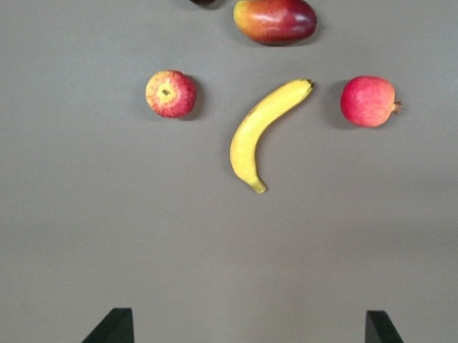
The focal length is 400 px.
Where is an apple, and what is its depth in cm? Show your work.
Position in the image: (170, 88)
Opposite edges: (146, 94), (195, 94)
Span in pixels = 195 − 146 = 49 px
Real span ≈ 7.2 cm
Distance = focal length × real span ÷ span in pixels = 400 × 7.2 ÷ 49 = 58.8 cm
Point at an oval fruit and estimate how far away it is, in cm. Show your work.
Position in the image: (278, 18)
Opposite edges: (238, 26), (314, 14)
Span in pixels = √((314 − 238)² + (26 − 14)²) = 77 px
Real span ≈ 11.1 cm
Distance = focal length × real span ÷ span in pixels = 400 × 11.1 ÷ 77 = 57.7 cm
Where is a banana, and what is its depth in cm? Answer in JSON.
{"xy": [287, 96], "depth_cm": 59.0}
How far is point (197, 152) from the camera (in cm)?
64.9
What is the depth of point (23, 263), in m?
0.701
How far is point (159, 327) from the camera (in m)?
0.708
